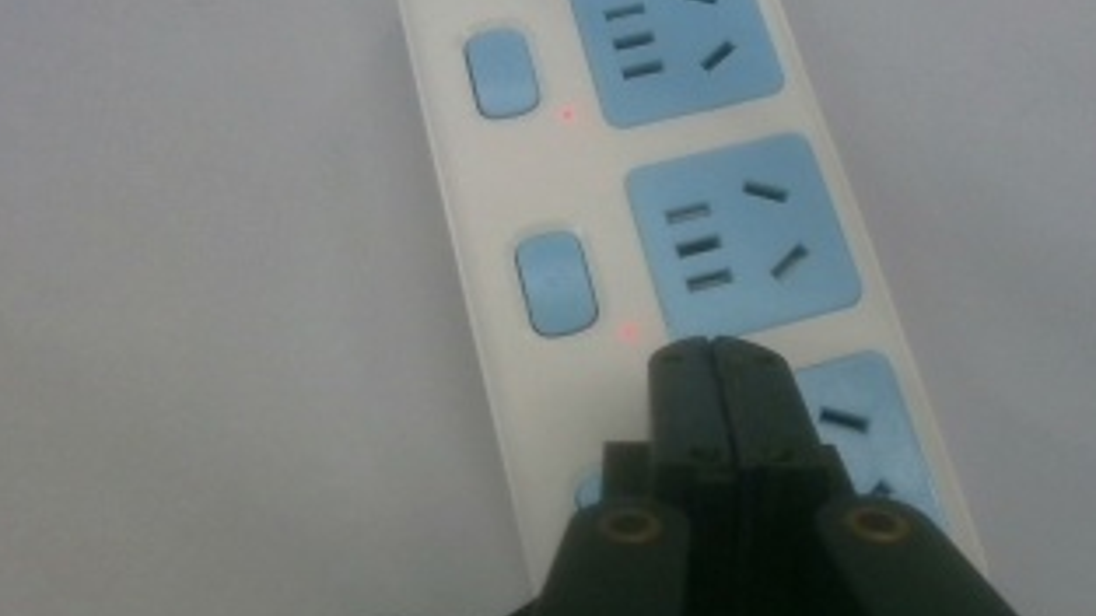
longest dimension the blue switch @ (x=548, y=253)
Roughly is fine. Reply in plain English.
Based on the photo, the length of the blue switch @ (x=548, y=253) is estimated at 18 millimeters.
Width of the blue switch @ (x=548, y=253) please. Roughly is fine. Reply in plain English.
The breadth of the blue switch @ (x=548, y=253) is about 11 millimeters.
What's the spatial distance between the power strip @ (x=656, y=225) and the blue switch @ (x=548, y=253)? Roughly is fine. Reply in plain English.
The power strip @ (x=656, y=225) and the blue switch @ (x=548, y=253) sit about 19 millimeters from each other.
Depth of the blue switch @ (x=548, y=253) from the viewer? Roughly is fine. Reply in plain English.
In camera coordinates, the blue switch @ (x=548, y=253) has a depth of 130 millimeters.
